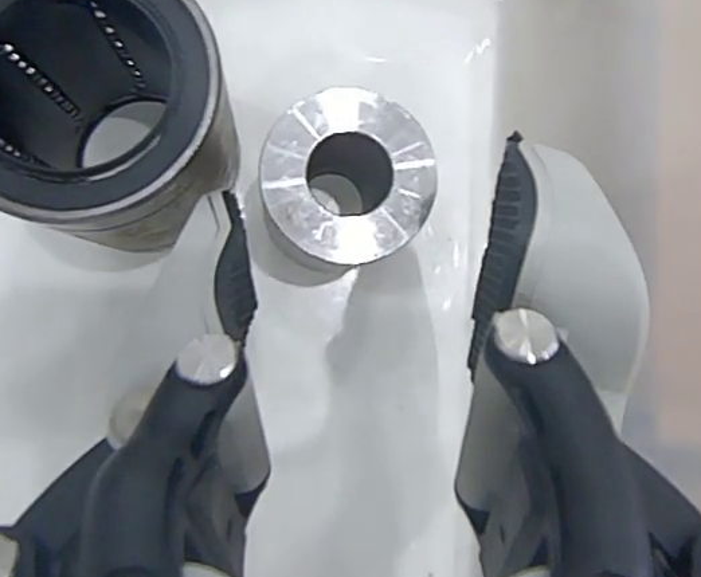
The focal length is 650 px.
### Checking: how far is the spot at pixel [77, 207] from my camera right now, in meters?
Its depth is about 0.113 meters.

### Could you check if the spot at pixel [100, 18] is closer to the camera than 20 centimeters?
Yes.

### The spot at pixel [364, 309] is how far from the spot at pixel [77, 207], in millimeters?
Roughly 92 millimeters in a straight line.

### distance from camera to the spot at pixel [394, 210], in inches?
Its depth is about 5.3 inches.

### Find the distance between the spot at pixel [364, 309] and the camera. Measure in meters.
Looks like 0.188 meters.

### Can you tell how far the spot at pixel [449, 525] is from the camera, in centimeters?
Its depth is about 18.9 centimeters.

